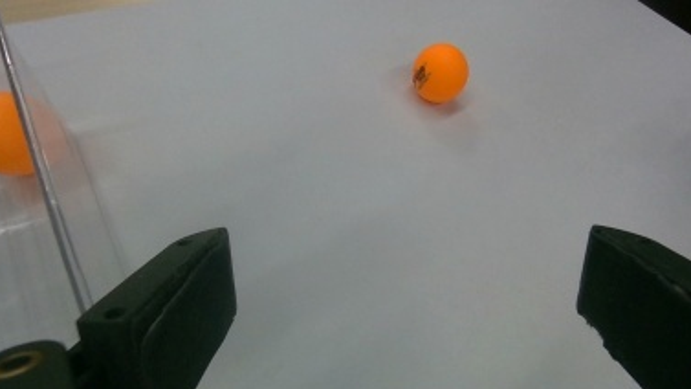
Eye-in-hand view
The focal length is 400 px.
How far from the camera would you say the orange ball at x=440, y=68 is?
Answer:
It's 0.27 meters away.
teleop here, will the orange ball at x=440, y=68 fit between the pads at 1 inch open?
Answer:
no
